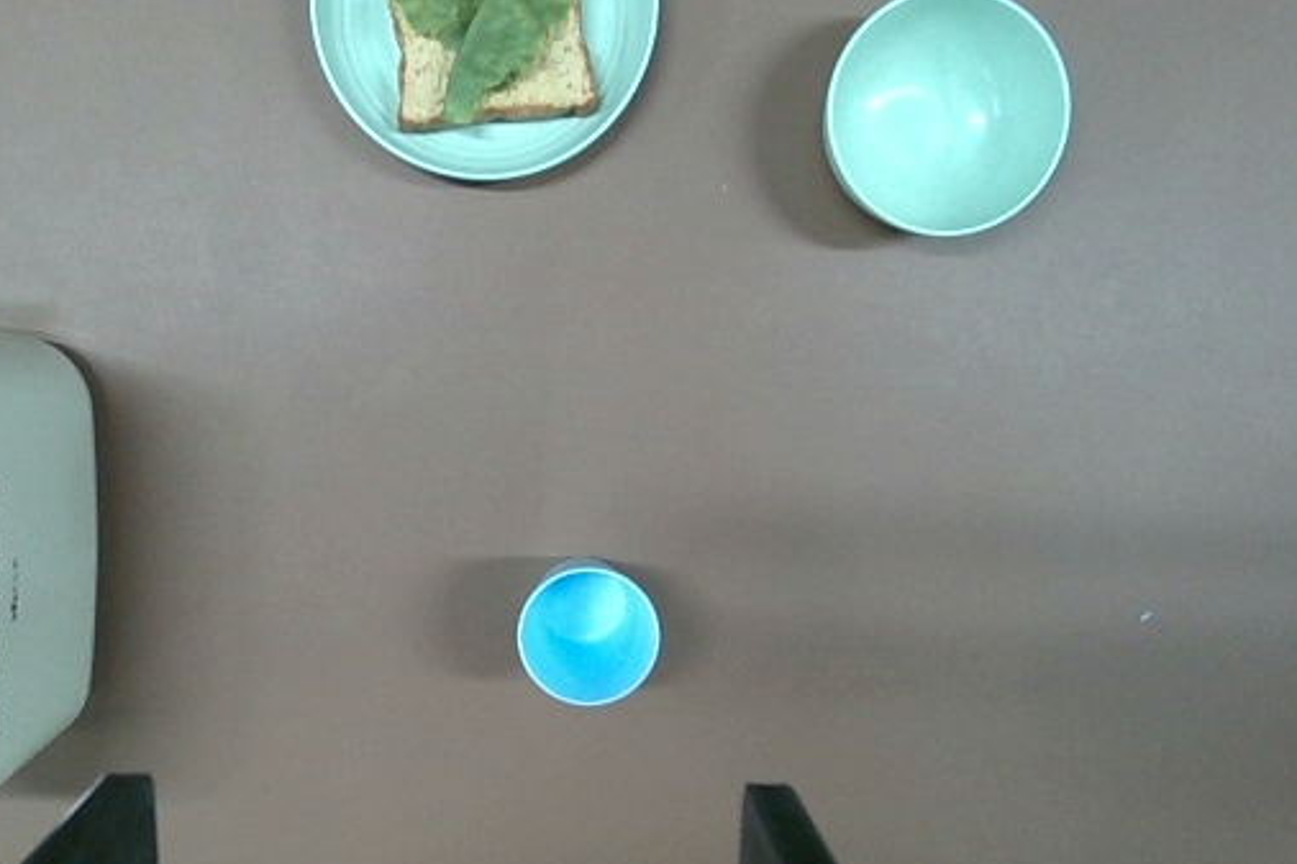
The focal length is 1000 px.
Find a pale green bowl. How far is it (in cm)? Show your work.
Pixel: (947, 106)
Edges: (826, 110), (1070, 110)
Size in pixels = 1070 - 826 = 244 px
Real size ≈ 13.2 cm
Distance from the camera = focal length · real size / size in pixels = 1000 · 13.2 / 244 = 54.1 cm
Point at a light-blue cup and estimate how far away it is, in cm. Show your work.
Pixel: (588, 629)
Edges: (538, 685), (636, 587)
Size in pixels = √((636 - 538)² + (685 - 587)²) = 139 px
Real size ≈ 8.3 cm
Distance from the camera = focal length · real size / size in pixels = 1000 · 8.3 / 139 = 59.7 cm
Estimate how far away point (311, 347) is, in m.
0.608
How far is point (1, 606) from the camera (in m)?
0.489
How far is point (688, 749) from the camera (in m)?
0.636
